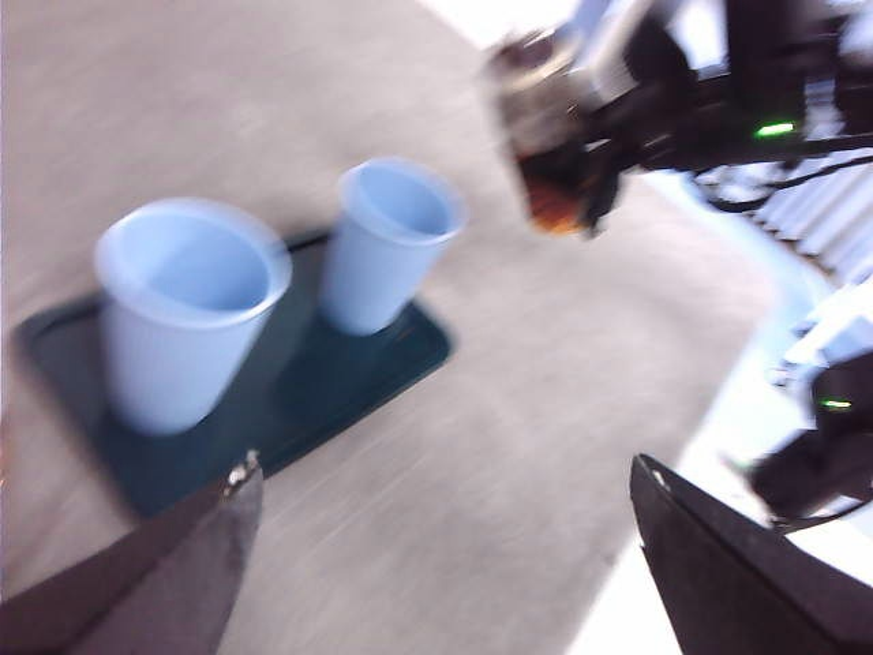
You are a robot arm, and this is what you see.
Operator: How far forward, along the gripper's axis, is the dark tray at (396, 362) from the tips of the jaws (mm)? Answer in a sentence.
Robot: For the fingertips to be even with the dark tray at (396, 362), the arm must advance 343 mm.
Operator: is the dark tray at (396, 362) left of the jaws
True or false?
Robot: true
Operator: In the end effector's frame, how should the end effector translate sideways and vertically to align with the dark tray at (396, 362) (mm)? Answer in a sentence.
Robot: The alignment correction needed for the dark tray at (396, 362) in the gripper frame is 41 mm left and 125 mm down.
